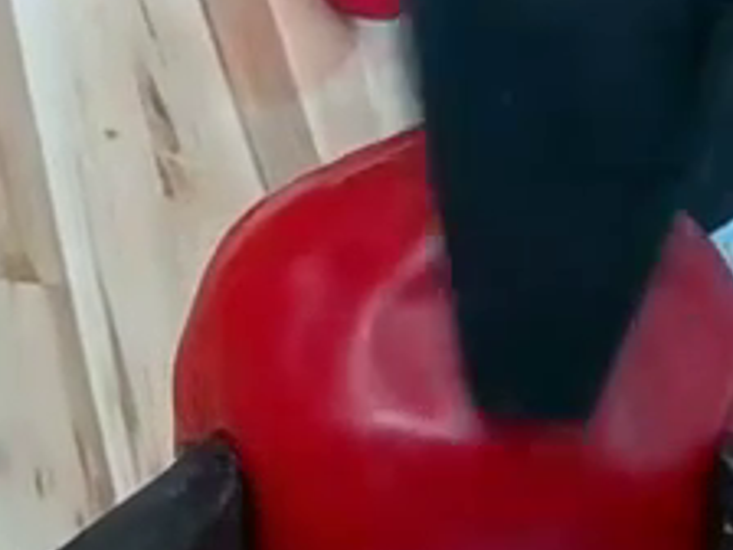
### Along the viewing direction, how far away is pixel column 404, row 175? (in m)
About 0.103 m

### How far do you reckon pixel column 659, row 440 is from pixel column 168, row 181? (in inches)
About 10.8 in

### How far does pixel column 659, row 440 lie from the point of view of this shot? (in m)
About 0.097 m

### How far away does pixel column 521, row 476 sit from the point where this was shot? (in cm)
About 9.3 cm

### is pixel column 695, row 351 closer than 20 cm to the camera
Yes

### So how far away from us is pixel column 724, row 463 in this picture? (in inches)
About 3.8 in

